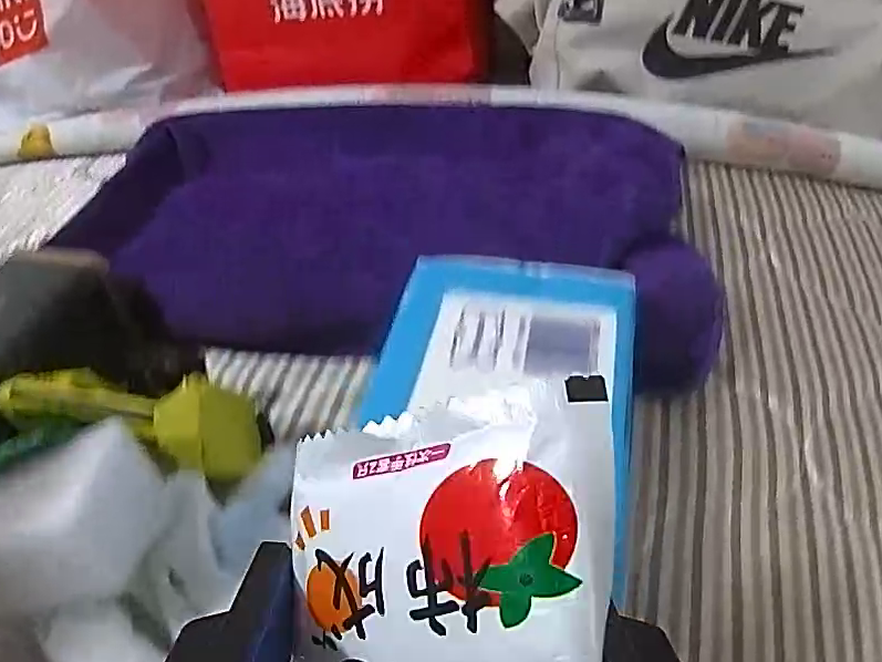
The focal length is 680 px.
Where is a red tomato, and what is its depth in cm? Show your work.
Pixel: (487, 502)
Opposite edges: (420, 522), (575, 510)
Size in pixels = √((575 − 420)² + (522 − 510)²) = 155 px
Physical size ≈ 2.1 cm
Depth = focal length × physical size ÷ size in pixels = 680 × 2.1 ÷ 155 = 9.2 cm
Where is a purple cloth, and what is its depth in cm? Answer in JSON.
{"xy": [284, 231], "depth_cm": 39.3}
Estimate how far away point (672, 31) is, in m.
0.40
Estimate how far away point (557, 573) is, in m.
0.08
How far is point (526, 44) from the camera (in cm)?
49.0
